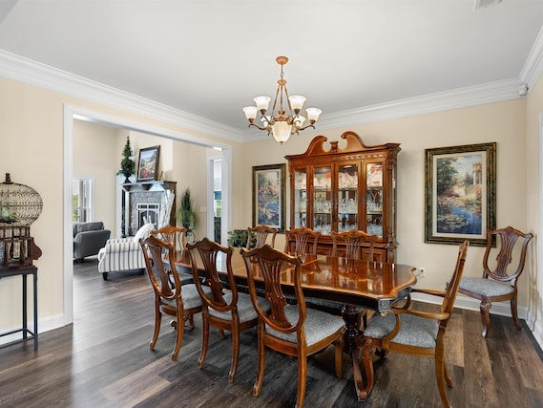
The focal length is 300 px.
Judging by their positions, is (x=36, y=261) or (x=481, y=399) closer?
(x=481, y=399)

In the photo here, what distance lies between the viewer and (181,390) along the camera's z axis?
216 centimetres

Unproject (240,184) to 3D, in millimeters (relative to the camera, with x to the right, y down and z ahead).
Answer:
(-588, -361, 5746)

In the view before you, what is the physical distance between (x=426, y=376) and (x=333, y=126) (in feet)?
11.5

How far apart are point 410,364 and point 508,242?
1.94 metres

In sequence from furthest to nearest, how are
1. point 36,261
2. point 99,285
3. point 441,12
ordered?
point 99,285, point 36,261, point 441,12

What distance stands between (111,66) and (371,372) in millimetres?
3560

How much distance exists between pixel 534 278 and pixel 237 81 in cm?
379

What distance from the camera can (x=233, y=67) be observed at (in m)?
3.07

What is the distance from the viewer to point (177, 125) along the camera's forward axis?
180 inches

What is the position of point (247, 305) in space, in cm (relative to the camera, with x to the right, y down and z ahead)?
(-20, 84, 254)

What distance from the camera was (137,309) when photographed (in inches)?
151

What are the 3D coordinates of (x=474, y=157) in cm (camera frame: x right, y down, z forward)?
(247, -57, 360)

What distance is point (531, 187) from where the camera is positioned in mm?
3152

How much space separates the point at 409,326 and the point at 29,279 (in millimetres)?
3547

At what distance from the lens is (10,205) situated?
2924 millimetres

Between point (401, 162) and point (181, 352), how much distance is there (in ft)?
11.4

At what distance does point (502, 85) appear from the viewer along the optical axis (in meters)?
3.35

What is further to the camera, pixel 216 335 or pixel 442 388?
pixel 216 335

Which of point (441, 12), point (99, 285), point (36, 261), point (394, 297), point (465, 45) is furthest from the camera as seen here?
point (99, 285)

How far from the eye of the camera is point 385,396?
6.66 ft

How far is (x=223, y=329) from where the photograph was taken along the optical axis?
240 cm
